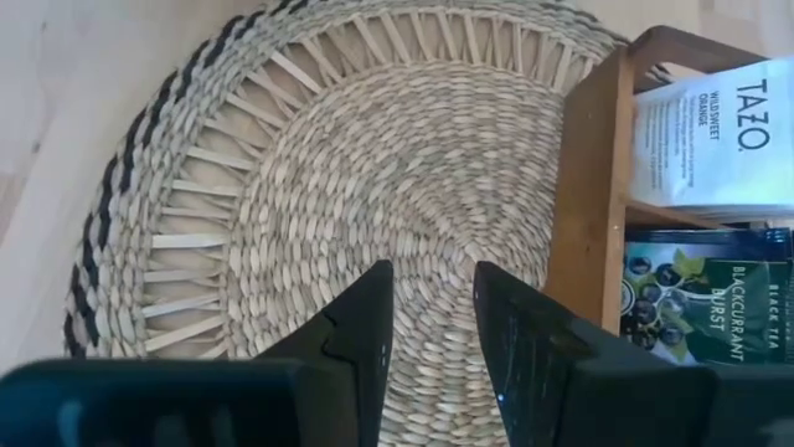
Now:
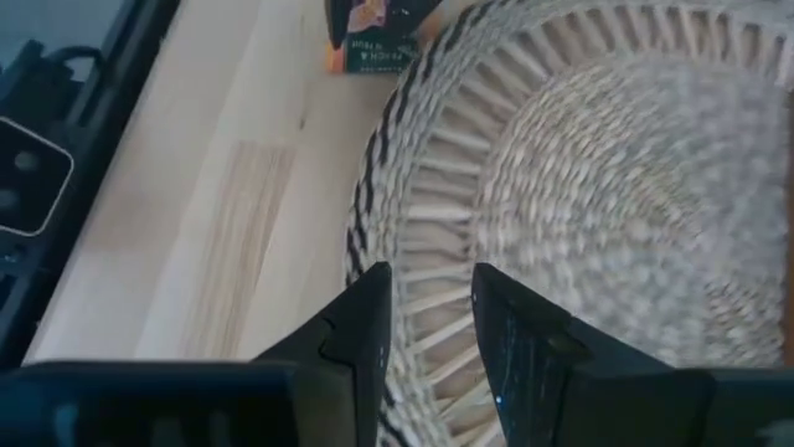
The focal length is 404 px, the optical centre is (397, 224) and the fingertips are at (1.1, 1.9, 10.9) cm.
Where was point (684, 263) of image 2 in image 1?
[449, 276]
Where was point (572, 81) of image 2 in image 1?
[346, 92]
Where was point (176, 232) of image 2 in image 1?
out of view
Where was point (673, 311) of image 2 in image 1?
[435, 326]
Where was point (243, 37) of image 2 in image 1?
out of view
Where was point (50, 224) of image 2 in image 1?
out of view
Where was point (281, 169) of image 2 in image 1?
[7, 200]
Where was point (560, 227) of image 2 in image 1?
[321, 247]
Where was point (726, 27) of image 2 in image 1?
[510, 34]
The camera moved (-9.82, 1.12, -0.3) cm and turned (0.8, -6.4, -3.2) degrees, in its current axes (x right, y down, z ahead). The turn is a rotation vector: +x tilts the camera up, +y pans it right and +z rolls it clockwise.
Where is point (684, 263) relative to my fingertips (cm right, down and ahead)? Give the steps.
In image 1: (449, 276)
Lens distortion: small
Without the rotation = (449, 276) rotated by (-0.8, 6.4, 3.2) degrees = (493, 287)
Parallax in x = 493 - 684 = -191 px
Pixels from centre = 493 - 397 = 96 px
Depth = (focal length * move right - pixels from centre * move ahead) / parallax = (404 * (-9.82) - 96 * (-0.3)) / (-191) = (-3967.28 - (-28.8)) / (-191) = -3938.48 / (-191) = 20.6 cm
Right of the camera: about 14.8 cm
Down from the camera: about 2.0 cm
Offset = (right, down, depth) - fingertips = (14.8, 2.0, 20.6) - (1.1, 1.9, 10.9) = (13.7, 0.1, 9.7) cm
Is that point where the fingertips would close? no
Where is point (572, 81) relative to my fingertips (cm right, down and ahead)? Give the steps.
In image 1: (346, 92)
Lens distortion: small
Without the rotation = (346, 92) rotated by (-0.8, 6.4, 3.2) degrees = (399, 98)
Parallax in x = 399 - 572 = -173 px
Pixels from centre = 399 - 397 = 2 px
Depth = (focal length * move right - pixels from centre * move ahead) / parallax = (404 * (-9.82) - 2 * (-0.3)) / (-173) = (-3967.28 - (-0.6)) / (-173) = -3966.68 / (-173) = 22.9 cm
Right of the camera = (x - centre x) * depth / focal length = (572 - 397) * 22.9 / 404 = 9.9 cm
Down from the camera = (y - centre y) * depth / focal length = (81 - 224) * 22.9 / 404 = -8.1 cm
Offset = (right, down, depth) - fingertips = (9.9, -8.1, 22.9) - (1.1, 1.9, 10.9) = (8.8, -10.0, 12.0) cm
Is that point where the fingertips would close? no
